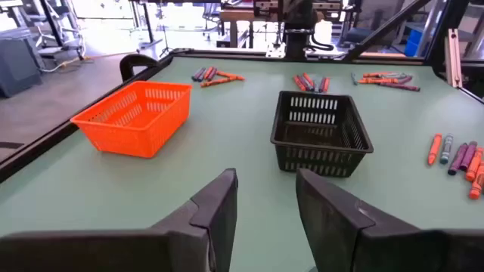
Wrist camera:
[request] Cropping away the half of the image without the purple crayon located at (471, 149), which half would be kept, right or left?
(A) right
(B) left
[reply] (A) right
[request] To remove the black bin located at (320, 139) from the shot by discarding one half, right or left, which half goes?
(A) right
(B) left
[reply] (A) right
